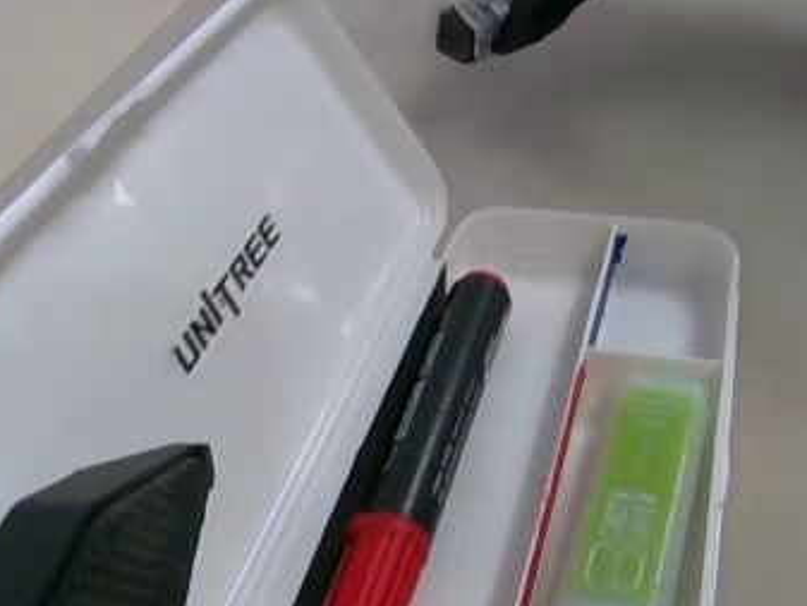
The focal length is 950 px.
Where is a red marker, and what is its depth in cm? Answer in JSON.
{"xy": [391, 535], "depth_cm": 21.4}
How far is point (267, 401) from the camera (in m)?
0.226
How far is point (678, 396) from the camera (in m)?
0.246
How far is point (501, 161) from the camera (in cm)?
34.9
